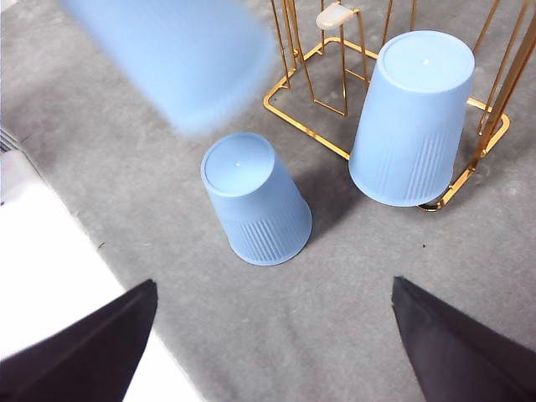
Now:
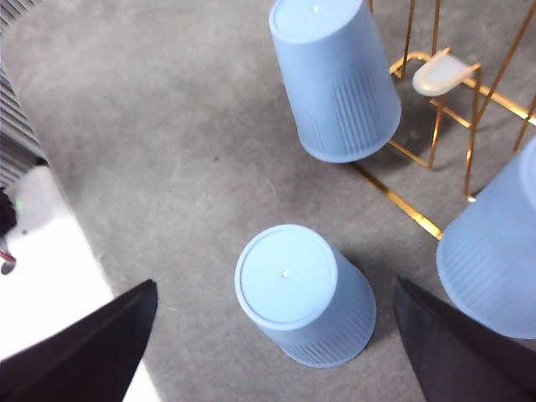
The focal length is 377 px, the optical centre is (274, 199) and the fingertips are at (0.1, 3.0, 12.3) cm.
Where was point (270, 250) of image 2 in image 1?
[226, 151]
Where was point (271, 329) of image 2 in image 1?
[226, 197]
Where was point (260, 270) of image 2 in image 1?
[220, 164]
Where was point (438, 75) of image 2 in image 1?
[330, 16]
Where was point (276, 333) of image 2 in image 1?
[230, 202]
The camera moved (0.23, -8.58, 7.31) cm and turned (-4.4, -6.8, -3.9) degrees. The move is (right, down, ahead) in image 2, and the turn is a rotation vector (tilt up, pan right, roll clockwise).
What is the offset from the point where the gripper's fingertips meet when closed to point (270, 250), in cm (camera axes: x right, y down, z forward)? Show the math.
Match in image 1: (226, 151)
Lens distortion: small
With the camera's turn undone = (226, 151) rotated by (4.4, 6.8, 3.9) degrees = (275, 120)
Shift in y = 120 - 250 = -130 px
Pixels from centre = 120 - 199 = -79 px
Depth = (focal length * move down - pixels from centre * move ahead) / shift = (377 * (-8.58) - (-79) * 7.31) / (-130) = (-3234.66 - (-577.49)) / (-130) = -2657.17 / (-130) = 20.4 cm
Right of the camera = (x - centre x) * depth / focal length = (270 - 274) * 20.4 / 377 = -0.2 cm
Down from the camera = (y - centre y) * depth / focal length = (250 - 199) * 20.4 / 377 = 2.8 cm
From the fingertips = (right, down, depth) - fingertips = (-0.2, 2.8, 20.4) - (0.1, 3.0, 12.3) = (-0.3, -0.2, 8.1) cm
Between the fingers? no
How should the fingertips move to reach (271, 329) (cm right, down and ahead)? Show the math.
Match in image 1: (226, 197)
Lens distortion: small
With the camera's turn undone = (226, 197) rotated by (4.4, 6.8, 3.9) degrees = (272, 166)
Shift in y = 166 - 329 = -163 px
Pixels from centre = 166 - 199 = -33 px
Depth = (focal length * move down - pixels from centre * move ahead) / shift = (377 * (-8.58) - (-33) * 7.31) / (-163) = (-3234.66 - (-241.23)) / (-163) = -2993.43 / (-163) = 18.4 cm
Right of the camera = (x - centre x) * depth / focal length = (271 - 274) * 18.4 / 377 = -0.1 cm
Down from the camera = (y - centre y) * depth / focal length = (329 - 199) * 18.4 / 377 = 6.3 cm
From the fingertips = (right, down, depth) - fingertips = (-0.1, 6.3, 18.4) - (0.1, 3.0, 12.3) = (-0.2, 3.3, 6.1) cm
Between the fingers? no
